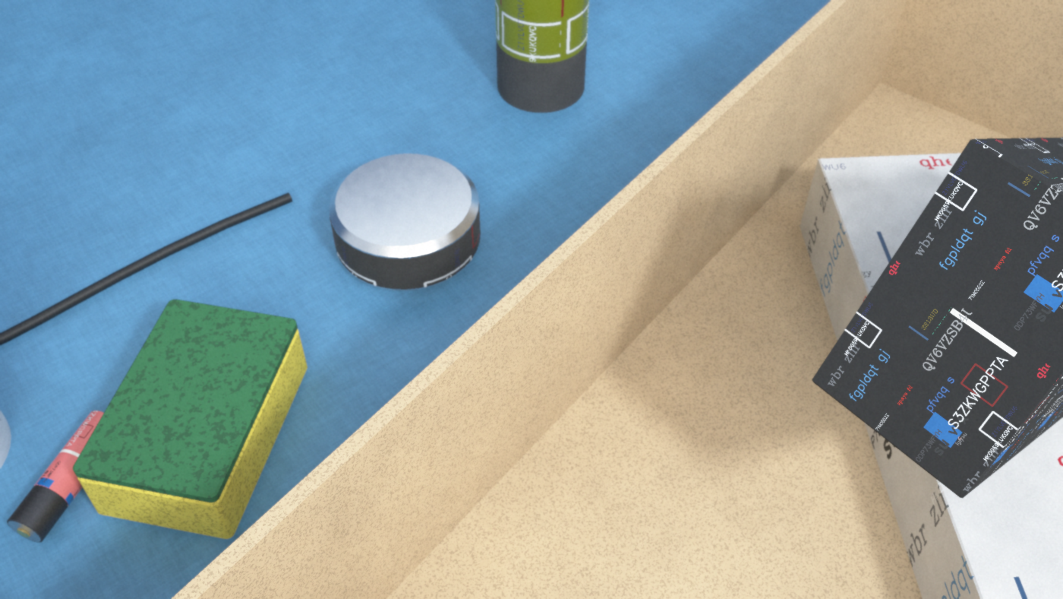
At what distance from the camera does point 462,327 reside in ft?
1.911

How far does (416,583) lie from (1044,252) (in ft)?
0.969

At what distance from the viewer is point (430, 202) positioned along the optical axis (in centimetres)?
59.8

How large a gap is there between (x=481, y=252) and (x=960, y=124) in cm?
33.2

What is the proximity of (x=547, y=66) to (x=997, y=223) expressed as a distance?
0.390m

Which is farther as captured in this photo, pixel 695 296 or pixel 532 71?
pixel 532 71

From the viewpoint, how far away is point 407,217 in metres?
0.590

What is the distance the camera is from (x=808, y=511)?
504 millimetres

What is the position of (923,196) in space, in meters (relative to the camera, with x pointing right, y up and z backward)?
(0.211, 0.055, -0.570)

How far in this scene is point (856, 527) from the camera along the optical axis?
49.8cm

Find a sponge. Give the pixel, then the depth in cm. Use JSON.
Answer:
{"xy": [194, 419], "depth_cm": 49.3}

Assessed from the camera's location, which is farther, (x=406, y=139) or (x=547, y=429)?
(x=406, y=139)

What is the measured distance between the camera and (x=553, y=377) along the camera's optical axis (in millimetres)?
506

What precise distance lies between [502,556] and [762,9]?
0.487 m

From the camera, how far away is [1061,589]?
41.9 cm

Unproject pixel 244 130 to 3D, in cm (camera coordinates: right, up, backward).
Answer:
(-18.8, 11.1, -69.3)

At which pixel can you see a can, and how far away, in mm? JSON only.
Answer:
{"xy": [405, 221], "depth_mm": 587}

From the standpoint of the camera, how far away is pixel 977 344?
344 mm

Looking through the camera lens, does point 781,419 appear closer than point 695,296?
Yes
